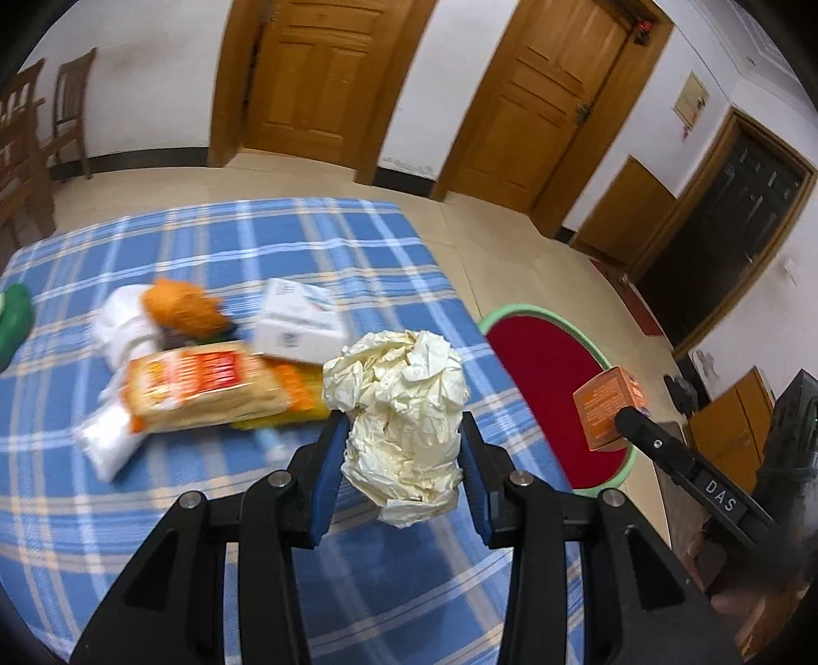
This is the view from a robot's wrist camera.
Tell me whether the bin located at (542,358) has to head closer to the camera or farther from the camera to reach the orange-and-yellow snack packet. closer
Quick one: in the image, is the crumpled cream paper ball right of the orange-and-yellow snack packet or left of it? right
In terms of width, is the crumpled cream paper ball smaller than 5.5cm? yes
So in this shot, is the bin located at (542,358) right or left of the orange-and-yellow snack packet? right
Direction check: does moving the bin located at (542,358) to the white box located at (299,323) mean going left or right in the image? left
